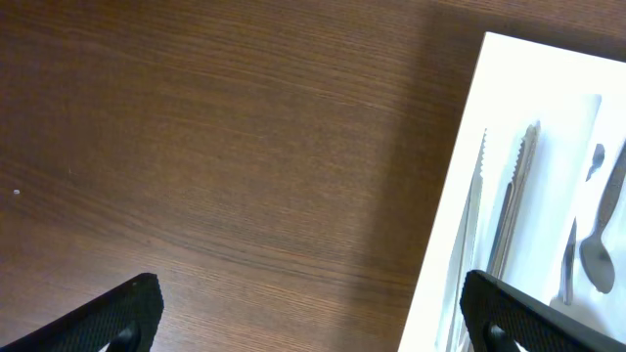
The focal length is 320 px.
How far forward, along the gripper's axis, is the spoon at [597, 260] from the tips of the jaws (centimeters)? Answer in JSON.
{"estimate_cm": 14.0}
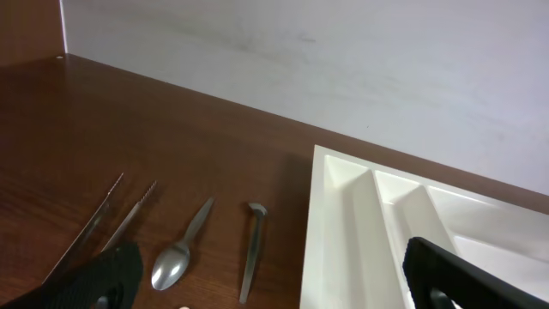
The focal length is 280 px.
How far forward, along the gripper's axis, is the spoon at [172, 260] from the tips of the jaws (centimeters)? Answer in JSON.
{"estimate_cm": 11.6}
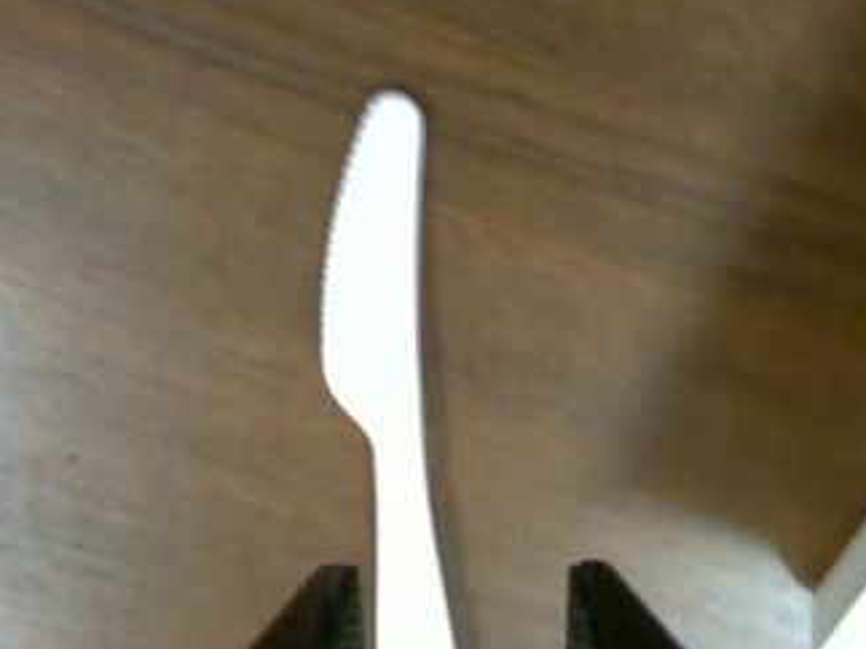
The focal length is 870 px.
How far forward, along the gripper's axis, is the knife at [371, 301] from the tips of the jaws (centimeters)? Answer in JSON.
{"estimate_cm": 10.9}
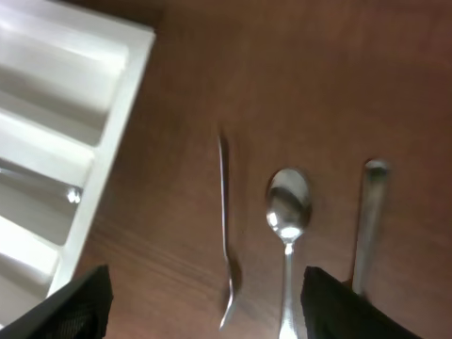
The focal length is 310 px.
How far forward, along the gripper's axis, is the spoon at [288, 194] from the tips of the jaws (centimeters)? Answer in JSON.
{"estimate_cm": 18.9}
